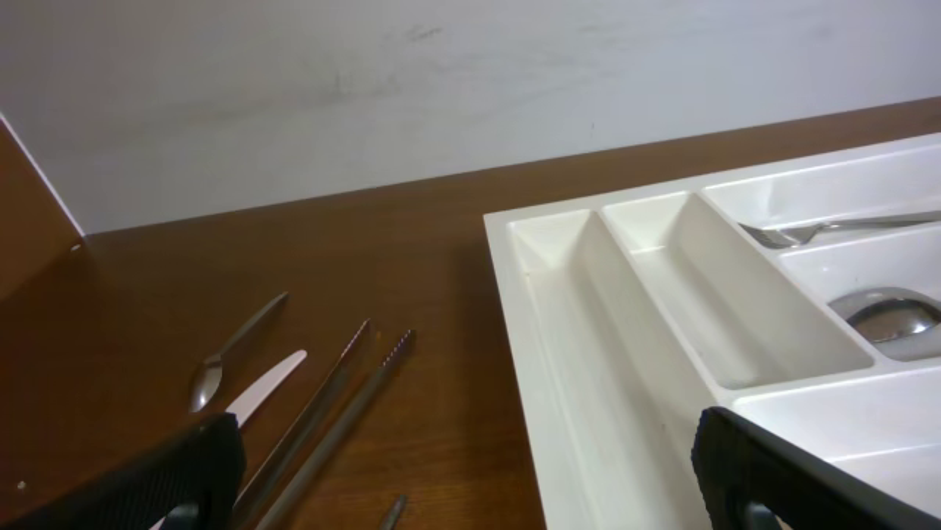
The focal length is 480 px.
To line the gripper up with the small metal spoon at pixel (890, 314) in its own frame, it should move 269 mm to the right and 89 mm down.
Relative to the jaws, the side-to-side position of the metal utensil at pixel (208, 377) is 200 mm to the left.
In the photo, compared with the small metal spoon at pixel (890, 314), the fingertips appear lower.
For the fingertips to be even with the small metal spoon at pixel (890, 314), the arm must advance 189 mm.
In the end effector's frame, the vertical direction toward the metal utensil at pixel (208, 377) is down.
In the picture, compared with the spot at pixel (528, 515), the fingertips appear higher.
